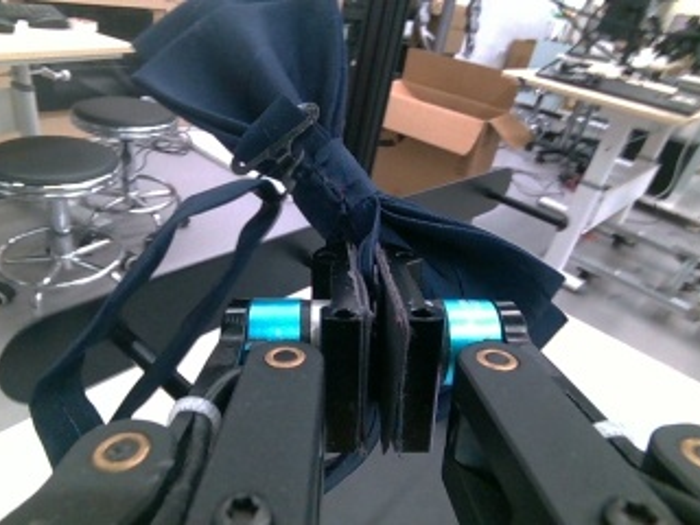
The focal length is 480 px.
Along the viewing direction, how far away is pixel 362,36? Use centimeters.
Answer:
126.1 cm
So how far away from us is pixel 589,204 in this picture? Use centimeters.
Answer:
180.2 cm
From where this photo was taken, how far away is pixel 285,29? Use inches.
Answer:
4.8 in
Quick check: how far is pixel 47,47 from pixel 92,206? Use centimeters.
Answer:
53.4 cm
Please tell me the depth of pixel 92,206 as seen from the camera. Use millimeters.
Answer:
1500 mm
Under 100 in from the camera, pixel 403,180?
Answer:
yes
